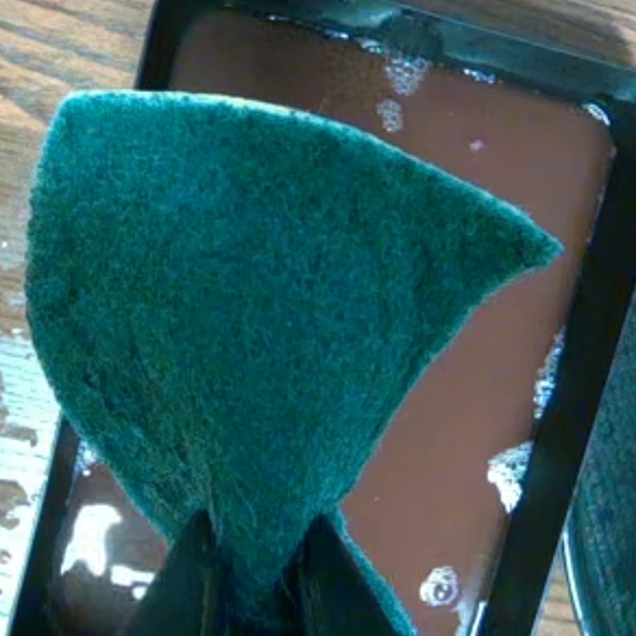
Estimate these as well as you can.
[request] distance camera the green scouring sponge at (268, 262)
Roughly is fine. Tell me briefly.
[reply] In camera coordinates, the green scouring sponge at (268, 262) has a depth of 0.09 metres.
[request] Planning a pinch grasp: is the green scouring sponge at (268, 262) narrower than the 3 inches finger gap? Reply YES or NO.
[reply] YES
